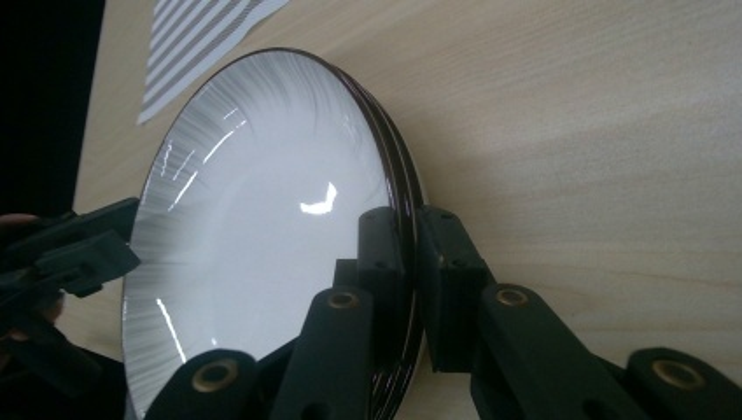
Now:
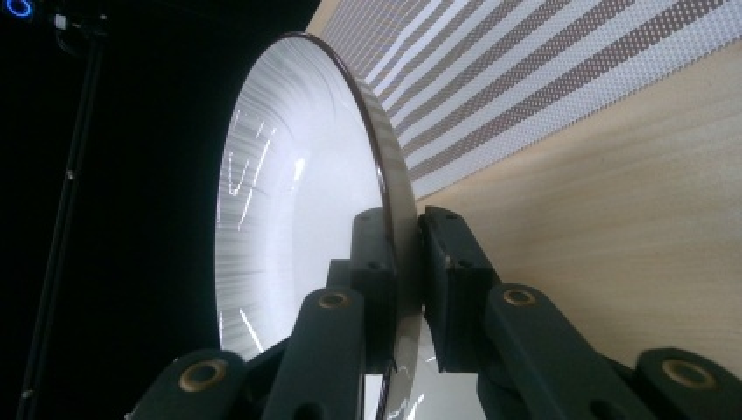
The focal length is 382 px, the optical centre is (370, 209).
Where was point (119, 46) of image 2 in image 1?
out of view
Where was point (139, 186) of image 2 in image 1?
out of view
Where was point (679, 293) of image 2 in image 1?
[445, 32]
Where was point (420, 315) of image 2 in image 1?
on the gripper
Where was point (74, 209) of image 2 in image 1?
out of view
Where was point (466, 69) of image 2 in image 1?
out of view
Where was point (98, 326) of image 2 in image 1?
out of view
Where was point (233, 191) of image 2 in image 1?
moved
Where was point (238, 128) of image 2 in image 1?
moved
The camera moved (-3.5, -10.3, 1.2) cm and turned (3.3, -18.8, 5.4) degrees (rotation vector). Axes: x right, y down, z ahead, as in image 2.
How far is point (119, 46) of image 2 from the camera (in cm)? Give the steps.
In image 1: out of view, so can't triangulate
Depth ≈ 130.2 cm
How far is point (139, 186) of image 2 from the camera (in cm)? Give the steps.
In image 1: out of view, so can't triangulate
Depth ≈ 129.3 cm
